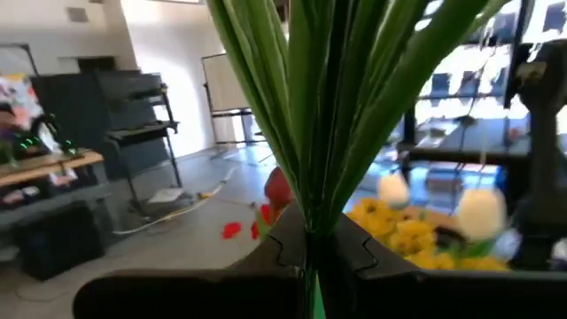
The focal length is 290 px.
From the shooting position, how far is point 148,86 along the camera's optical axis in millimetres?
3435

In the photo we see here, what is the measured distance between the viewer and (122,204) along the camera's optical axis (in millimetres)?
3474

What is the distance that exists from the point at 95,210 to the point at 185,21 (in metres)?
3.246

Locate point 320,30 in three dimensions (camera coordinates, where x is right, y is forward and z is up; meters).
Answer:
(0.009, 0.073, 0.033)

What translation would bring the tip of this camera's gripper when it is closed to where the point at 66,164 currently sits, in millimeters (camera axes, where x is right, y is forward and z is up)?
(-1845, 2268, 0)

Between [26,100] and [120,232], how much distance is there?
1584 millimetres

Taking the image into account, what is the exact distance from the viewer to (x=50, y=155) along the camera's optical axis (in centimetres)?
265.8

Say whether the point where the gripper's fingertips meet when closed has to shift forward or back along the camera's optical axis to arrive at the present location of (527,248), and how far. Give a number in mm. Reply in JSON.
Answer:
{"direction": "forward", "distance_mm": 465}

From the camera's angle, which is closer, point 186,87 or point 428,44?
point 428,44

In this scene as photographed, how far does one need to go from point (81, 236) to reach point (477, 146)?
10.264ft

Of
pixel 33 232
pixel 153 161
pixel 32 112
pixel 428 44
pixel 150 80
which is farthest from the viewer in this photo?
pixel 153 161

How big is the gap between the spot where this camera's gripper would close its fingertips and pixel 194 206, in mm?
3614

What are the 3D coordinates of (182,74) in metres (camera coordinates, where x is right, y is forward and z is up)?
(-1.668, 4.621, 1.409)

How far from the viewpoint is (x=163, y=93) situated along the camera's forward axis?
3.291 metres

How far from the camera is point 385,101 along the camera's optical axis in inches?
3.03

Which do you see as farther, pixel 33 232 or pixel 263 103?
pixel 33 232

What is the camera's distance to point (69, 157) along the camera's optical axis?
2546 mm

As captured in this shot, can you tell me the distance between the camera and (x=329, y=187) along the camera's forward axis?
0.082 metres

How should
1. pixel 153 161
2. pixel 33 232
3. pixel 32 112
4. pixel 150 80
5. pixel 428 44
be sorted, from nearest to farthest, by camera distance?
pixel 428 44 → pixel 33 232 → pixel 32 112 → pixel 150 80 → pixel 153 161

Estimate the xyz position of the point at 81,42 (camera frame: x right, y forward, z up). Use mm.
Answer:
(-2668, 3708, 1556)

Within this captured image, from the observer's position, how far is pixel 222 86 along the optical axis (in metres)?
4.413

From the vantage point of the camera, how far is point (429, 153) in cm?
103.3

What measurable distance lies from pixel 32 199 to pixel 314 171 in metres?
3.348

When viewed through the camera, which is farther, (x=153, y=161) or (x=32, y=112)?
(x=153, y=161)

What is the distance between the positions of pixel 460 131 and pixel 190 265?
2.164 metres

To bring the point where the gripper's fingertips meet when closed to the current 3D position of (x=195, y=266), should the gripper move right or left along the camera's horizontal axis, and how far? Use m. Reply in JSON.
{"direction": "left", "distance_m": 0.757}

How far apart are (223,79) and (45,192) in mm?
2660
